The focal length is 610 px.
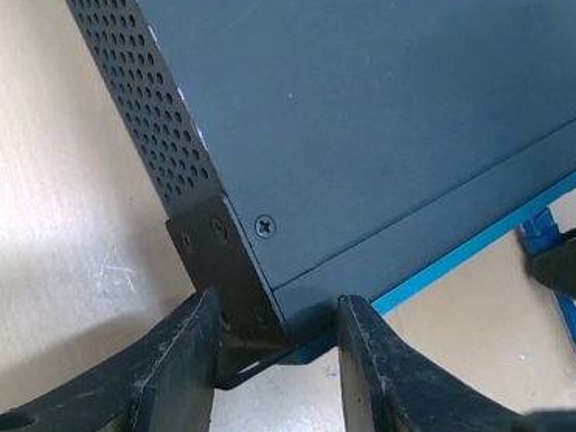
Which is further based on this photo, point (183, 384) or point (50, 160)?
point (50, 160)

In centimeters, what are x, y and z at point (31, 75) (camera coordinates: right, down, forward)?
(-6.9, -3.8, 16.5)

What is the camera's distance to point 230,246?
0.505ft

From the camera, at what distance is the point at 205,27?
0.507 ft

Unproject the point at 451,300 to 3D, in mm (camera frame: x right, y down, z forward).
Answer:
(60, 31, 223)

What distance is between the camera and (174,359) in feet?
0.33

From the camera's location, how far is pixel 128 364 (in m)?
0.10

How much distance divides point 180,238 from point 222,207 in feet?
0.08

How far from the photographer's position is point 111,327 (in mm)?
164

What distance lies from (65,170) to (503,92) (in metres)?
0.14

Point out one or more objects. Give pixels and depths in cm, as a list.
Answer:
- corner bracket (219, 241): 15.7 cm

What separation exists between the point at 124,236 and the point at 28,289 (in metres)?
0.03

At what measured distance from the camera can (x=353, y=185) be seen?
0.539ft

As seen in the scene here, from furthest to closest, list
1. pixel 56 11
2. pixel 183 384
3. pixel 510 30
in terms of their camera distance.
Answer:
pixel 510 30 > pixel 56 11 > pixel 183 384

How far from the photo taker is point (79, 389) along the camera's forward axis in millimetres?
88

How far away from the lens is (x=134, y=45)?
0.16m

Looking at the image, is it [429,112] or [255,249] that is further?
[429,112]

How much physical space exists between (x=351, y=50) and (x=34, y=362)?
0.389 ft
